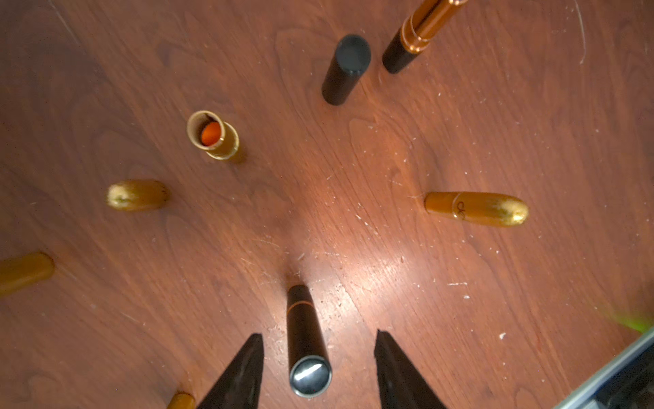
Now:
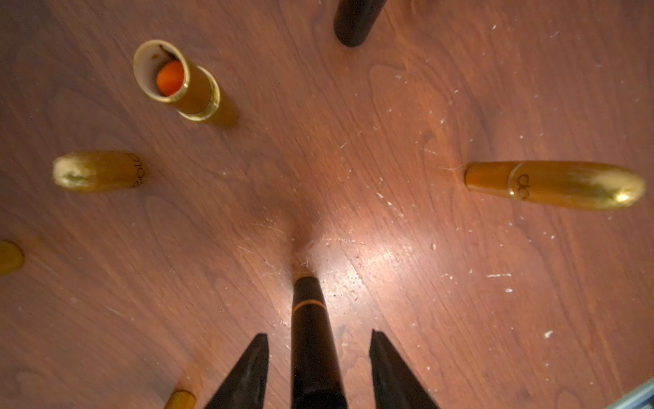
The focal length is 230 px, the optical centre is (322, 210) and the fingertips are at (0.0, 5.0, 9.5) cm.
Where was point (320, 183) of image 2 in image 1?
[310, 207]
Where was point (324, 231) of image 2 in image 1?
[313, 246]
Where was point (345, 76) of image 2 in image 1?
[330, 126]
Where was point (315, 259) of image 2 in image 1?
[305, 269]
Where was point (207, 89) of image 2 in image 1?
[232, 139]
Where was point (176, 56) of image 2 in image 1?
[215, 119]
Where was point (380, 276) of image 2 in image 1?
[360, 285]
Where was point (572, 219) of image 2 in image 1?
[511, 237]
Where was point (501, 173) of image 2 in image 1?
[447, 201]
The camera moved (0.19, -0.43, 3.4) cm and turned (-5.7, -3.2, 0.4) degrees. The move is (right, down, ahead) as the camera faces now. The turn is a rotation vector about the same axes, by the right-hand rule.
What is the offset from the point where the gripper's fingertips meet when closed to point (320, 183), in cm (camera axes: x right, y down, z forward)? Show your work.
In image 1: (310, 207)
Lens distortion: small
With the camera's turn undone = (310, 207) rotated by (5.7, 3.2, -0.4) degrees = (323, 184)
Parallax in x = 323 - 320 = 3 px, too small to triangulate
Depth ≈ 14.3 cm
Right of the camera ≈ -0.1 cm
Down from the camera ≈ -1.5 cm
Offset = (right, down, depth) - fingertips = (-0.1, -1.5, 14.3) - (0.0, 5.0, 9.5) = (-0.1, -6.5, 4.8) cm
Between the fingers? no
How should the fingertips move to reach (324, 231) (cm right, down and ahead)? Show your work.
In image 1: (313, 246)
Lens distortion: small
With the camera's turn undone = (313, 246) rotated by (5.7, 3.2, -0.4) degrees = (326, 223)
Parallax in y = 223 - 231 = -8 px, too small to triangulate
Depth ≈ 14.9 cm
Right of the camera = (x - centre x) × depth / focal length = (324 - 322) × 14.9 / 230 = 0.1 cm
Down from the camera = (y - centre y) × depth / focal length = (231 - 210) × 14.9 / 230 = 1.4 cm
Offset = (right, down, depth) - fingertips = (0.1, 1.4, 14.9) - (0.0, 5.0, 9.5) = (0.1, -3.6, 5.4) cm
Between the fingers? no
